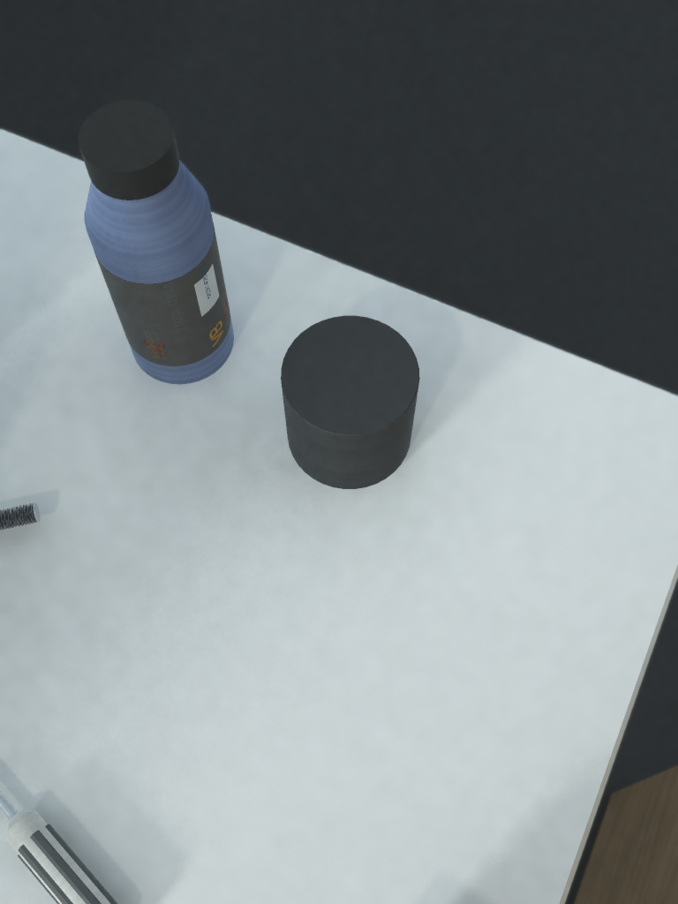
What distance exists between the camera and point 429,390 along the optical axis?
1.326 feet

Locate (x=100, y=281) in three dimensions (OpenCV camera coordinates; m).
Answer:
(-0.106, -0.076, 0.428)

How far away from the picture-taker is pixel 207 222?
33.7 cm

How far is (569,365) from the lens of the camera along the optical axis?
0.409 metres

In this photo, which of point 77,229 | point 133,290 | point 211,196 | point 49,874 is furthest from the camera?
point 211,196

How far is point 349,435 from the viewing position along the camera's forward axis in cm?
34.1

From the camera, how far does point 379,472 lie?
0.377 meters

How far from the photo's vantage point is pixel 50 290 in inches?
16.77

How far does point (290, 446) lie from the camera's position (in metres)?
0.389

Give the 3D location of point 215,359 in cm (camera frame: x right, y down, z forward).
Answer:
(-5.1, -3.8, 40.1)

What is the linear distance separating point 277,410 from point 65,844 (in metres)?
0.179

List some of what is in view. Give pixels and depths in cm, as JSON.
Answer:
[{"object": "cylinder", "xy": [350, 400], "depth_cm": 34.7}]

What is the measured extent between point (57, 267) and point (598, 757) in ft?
0.990

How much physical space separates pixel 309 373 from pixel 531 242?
1187mm

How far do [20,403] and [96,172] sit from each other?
0.434 ft

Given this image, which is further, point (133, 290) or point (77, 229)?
point (77, 229)

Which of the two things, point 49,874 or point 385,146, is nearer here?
point 49,874

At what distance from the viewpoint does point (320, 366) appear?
1.158 ft
